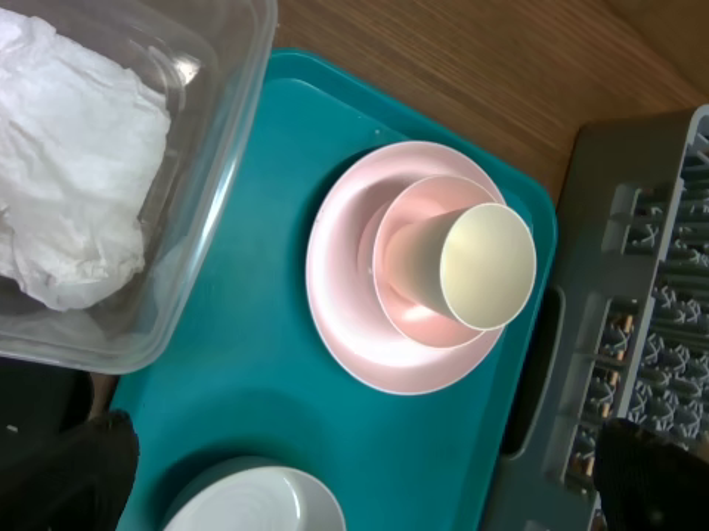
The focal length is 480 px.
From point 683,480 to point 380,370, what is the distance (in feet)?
0.95

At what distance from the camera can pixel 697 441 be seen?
19.56 inches

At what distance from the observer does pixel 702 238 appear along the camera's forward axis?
43.1 cm

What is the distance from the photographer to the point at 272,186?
12.67 inches

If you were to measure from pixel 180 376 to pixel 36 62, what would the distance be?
0.609 ft

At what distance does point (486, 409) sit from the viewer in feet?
1.35

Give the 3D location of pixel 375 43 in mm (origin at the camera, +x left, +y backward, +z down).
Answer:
(-16, -353, -164)

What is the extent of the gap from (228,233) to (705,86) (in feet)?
1.80

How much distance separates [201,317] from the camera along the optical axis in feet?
1.00

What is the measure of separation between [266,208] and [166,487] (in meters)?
0.19

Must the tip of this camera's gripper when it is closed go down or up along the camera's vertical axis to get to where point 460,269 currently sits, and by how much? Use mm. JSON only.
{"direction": "up", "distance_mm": 32}

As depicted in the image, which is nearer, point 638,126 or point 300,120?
point 300,120

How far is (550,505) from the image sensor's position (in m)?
0.36

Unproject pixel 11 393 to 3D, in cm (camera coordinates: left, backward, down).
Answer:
(18.5, -26.1, 6.9)

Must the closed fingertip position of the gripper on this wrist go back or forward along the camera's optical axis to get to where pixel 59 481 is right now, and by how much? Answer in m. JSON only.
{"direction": "back", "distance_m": 0.022}

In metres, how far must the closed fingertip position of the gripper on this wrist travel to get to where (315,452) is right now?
0.27

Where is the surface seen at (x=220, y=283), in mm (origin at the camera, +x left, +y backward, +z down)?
(85, -310, 12)

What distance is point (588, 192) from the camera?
422 millimetres

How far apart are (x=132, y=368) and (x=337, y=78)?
226 mm

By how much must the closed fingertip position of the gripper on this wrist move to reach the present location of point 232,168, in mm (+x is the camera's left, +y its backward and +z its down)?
(54, -114, -76)

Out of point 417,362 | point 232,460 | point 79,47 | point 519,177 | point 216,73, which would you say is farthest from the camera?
point 519,177

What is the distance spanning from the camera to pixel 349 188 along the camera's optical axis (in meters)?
0.33

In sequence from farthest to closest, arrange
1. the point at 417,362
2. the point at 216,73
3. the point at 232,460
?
1. the point at 417,362
2. the point at 232,460
3. the point at 216,73

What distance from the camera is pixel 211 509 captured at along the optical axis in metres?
0.31

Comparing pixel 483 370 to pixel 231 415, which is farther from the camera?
pixel 483 370

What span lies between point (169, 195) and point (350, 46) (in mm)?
168
